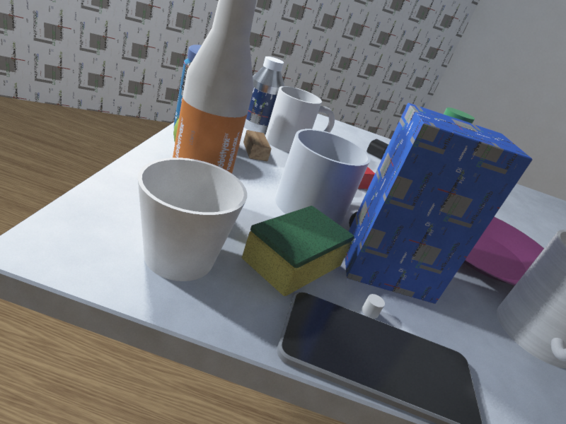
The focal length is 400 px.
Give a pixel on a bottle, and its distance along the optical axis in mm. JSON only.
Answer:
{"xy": [264, 95], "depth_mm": 630}

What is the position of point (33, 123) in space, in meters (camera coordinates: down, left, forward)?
(-0.528, 1.484, 2.381)

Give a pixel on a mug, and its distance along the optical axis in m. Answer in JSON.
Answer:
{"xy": [294, 116], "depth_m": 0.602}

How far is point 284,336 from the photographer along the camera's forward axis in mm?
300

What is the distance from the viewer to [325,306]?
1.122ft

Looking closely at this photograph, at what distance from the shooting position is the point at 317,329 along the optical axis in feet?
1.038

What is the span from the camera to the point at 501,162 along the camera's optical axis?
32.6 cm

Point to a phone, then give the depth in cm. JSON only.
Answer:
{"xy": [378, 361], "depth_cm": 30.7}

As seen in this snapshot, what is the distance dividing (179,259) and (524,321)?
32.8 centimetres

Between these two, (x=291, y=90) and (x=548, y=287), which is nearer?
(x=548, y=287)

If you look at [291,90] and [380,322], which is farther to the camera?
[291,90]

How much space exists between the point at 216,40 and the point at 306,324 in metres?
0.240

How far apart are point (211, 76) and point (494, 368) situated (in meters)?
0.349

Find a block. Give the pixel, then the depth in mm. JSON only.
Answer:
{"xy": [257, 145], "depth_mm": 560}

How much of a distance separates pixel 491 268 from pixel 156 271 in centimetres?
40.1

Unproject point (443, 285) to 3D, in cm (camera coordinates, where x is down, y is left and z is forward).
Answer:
(7.3, -15.7, 39.2)

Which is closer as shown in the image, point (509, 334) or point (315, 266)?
point (315, 266)

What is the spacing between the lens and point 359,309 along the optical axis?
364mm

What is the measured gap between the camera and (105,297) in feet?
0.959

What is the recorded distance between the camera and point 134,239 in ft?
1.162

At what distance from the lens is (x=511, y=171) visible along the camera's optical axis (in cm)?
32.9
